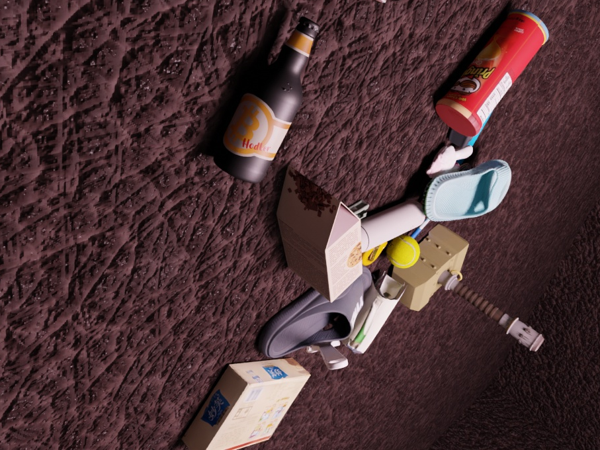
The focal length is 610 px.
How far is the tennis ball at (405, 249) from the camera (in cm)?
119.7
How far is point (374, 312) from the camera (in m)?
1.15
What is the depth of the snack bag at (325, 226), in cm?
85.7
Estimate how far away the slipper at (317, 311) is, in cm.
106.5
